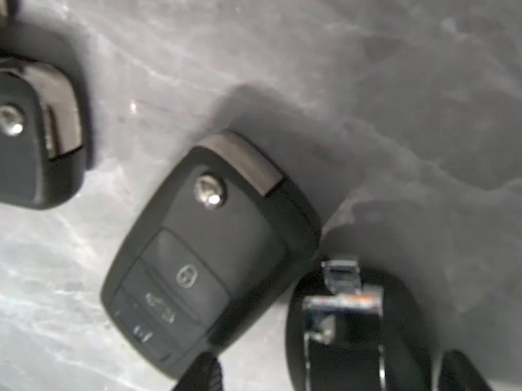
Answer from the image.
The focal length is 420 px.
Operator: Would you mind estimating how wide the black car key at x=221, y=242 is? I need it in millimeters.
Robot: 32 mm.
Operator: please estimate depth for the black car key at x=221, y=242
I need it in millimeters.
Robot: 84 mm.
